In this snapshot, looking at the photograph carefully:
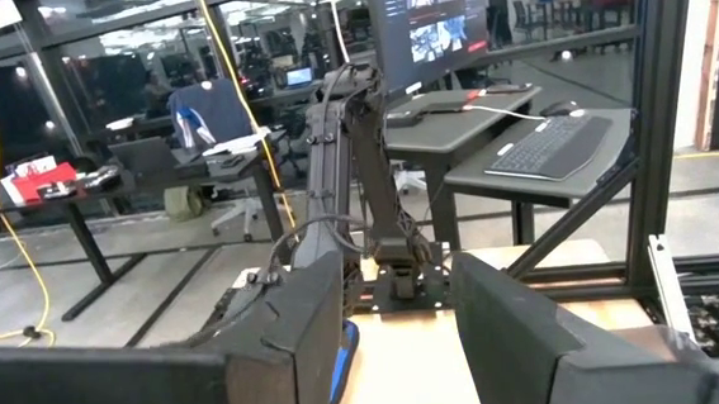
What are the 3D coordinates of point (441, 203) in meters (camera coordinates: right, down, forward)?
(0.227, 0.003, 1.135)

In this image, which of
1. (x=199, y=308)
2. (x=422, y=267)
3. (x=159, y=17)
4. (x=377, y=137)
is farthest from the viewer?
(x=159, y=17)

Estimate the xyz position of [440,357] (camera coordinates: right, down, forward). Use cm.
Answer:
(12.3, 23.6, 62.2)

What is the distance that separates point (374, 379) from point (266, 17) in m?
3.219

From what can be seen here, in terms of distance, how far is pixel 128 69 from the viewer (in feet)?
11.509

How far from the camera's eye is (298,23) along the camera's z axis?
10.568ft

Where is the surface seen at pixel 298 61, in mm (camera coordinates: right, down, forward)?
(-493, -1140, 3309)

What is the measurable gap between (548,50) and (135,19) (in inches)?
133.56

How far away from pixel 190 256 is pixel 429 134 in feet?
7.413

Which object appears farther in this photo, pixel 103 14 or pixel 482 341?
pixel 103 14

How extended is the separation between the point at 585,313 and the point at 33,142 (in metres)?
4.632

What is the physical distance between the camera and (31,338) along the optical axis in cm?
232.8

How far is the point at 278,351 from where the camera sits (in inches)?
2.34

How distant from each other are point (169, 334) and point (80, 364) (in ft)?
7.745

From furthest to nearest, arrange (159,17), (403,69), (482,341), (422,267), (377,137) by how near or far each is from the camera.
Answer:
(159,17), (403,69), (422,267), (377,137), (482,341)

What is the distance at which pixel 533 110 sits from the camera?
1.332m

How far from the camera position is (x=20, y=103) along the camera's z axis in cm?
362.5

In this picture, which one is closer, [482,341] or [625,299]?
[482,341]

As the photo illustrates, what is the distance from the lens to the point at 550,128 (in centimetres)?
116.9

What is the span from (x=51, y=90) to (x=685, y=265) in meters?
4.484

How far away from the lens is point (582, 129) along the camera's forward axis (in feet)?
3.647

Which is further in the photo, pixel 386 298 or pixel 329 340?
pixel 386 298

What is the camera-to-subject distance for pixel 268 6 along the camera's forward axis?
3.190m
